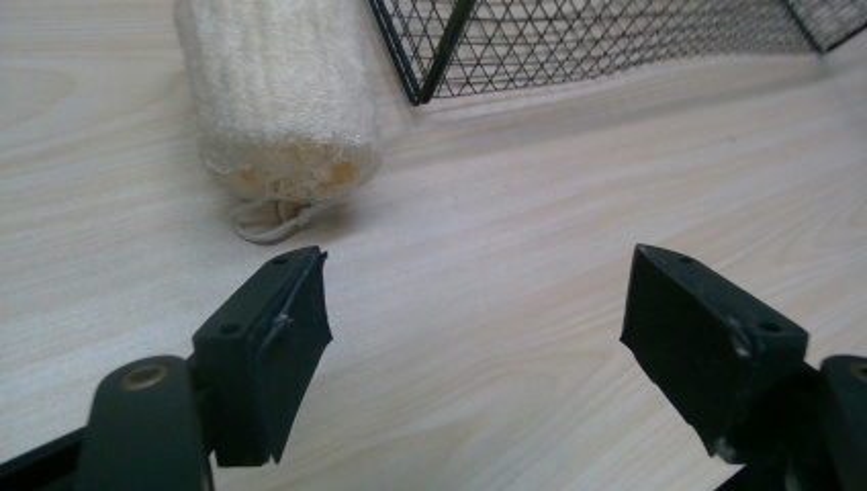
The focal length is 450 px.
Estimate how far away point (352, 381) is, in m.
0.165
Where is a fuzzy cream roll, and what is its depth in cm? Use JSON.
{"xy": [275, 52], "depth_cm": 13.3}
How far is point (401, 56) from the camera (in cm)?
21.7
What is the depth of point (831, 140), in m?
0.319
